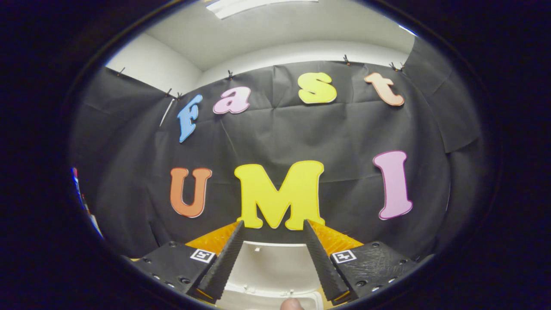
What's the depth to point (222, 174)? 57.5 centimeters
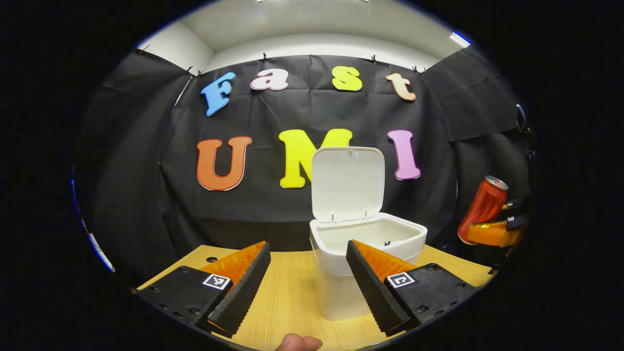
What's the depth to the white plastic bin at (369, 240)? 34.1 centimeters
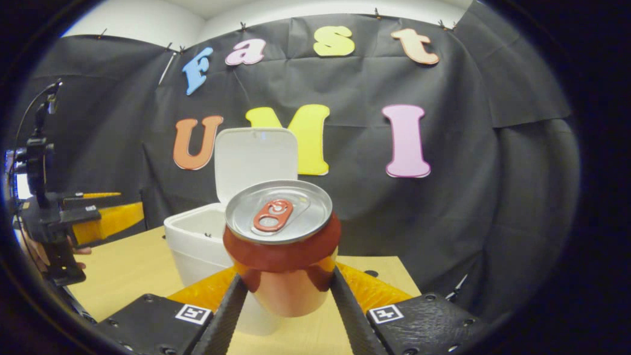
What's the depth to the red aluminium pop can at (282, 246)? 7.9 centimeters
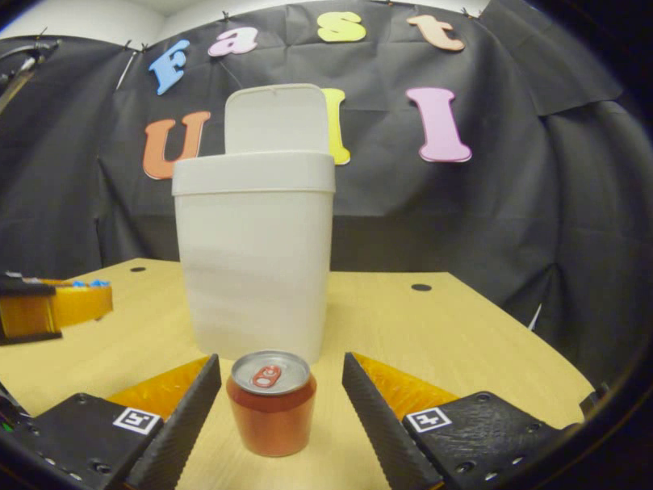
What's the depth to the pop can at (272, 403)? 12.5 centimeters
